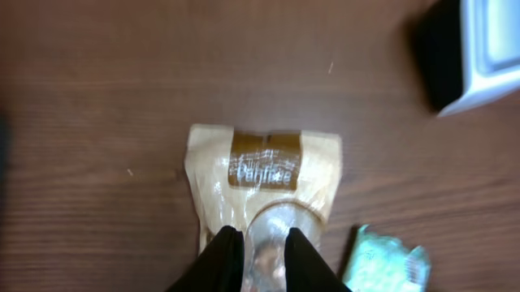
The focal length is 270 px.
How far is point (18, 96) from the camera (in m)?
0.258
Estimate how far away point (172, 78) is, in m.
0.277
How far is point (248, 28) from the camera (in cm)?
29.3
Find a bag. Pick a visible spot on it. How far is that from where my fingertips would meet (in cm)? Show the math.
Where the fingertips would meet: pixel (258, 239), depth ≈ 9.5 cm
Bag: pixel (264, 166), depth ≈ 25.3 cm
Ahead = object depth − fingertip depth = 25.3 − 9.5 = 15.8 cm
Right of the fingertips ≈ 0.4 cm
Down from the fingertips ≈ -1.4 cm
Straight-line distance = √(ahead² + right² + down²) = √(15.8² + 0.4² + (-1.4)²) = 15.9 cm
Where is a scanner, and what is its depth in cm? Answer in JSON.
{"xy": [487, 49], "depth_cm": 23.8}
